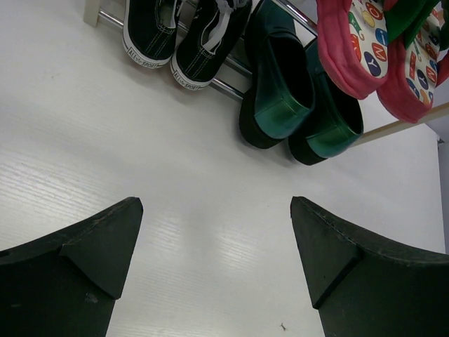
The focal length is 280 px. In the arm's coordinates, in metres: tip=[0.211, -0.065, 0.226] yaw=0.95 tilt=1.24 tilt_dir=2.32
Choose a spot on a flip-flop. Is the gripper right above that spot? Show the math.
Flip-flop: at (415, 74)
Spot straight below the gripper: (131, 232)
Error right in the image ≈ 0.258 m
Error up in the image ≈ 0.172 m
Image right, in the arm's axes = (cos(yaw), sin(yaw)) = (cos(0.95), sin(0.95)) = (0.582, 0.813)
Image up, in the arm's axes = (-sin(yaw), cos(yaw)) = (-0.813, 0.582)
Move = error right × image right + error up × image up = 0.258 × (0.582, 0.813) + 0.172 × (-0.813, 0.582) = (0.010, 0.310) m
Target = tip + move = (0.211, -0.065) + (0.010, 0.310) = (0.221, 0.245) m
Distance to move = √(0.010² + 0.310²) = 0.310 m
Lined up (within 0.02 m)? 0.310 ≥ 0.02, so no
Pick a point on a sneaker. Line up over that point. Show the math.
Sneaker: at (217, 27)
Spot straight below the gripper: (131, 232)
Error right in the image ≈ 0.063 m
Error up in the image ≈ 0.252 m
Image right, in the arm's axes = (cos(yaw), sin(yaw)) = (cos(0.95), sin(0.95)) = (0.582, 0.813)
Image up, in the arm's axes = (-sin(yaw), cos(yaw)) = (-0.813, 0.582)
Move = error right × image right + error up × image up = 0.063 × (0.582, 0.813) + 0.252 × (-0.813, 0.582) = (-0.168, 0.198) m
Target = tip + move = (0.211, -0.065) + (-0.168, 0.198) = (0.043, 0.133) m
Distance to move = √((-0.168)² + 0.198²) = 0.260 m
Already lined up (within 0.02 m)? 0.260 ≥ 0.02, so no
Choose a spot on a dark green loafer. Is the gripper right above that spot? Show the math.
Dark green loafer: at (279, 100)
Spot straight below the gripper: (131, 232)
Error right in the image ≈ 0.145 m
Error up in the image ≈ 0.162 m
Image right, in the arm's axes = (cos(yaw), sin(yaw)) = (cos(0.95), sin(0.95)) = (0.582, 0.813)
Image up, in the arm's axes = (-sin(yaw), cos(yaw)) = (-0.813, 0.582)
Move = error right × image right + error up × image up = 0.145 × (0.582, 0.813) + 0.162 × (-0.813, 0.582) = (-0.047, 0.212) m
Target = tip + move = (0.211, -0.065) + (-0.047, 0.212) = (0.164, 0.147) m
Distance to move = √((-0.047)² + 0.212²) = 0.217 m
Lined up (within 0.02 m)? 0.217 ≥ 0.02, so no
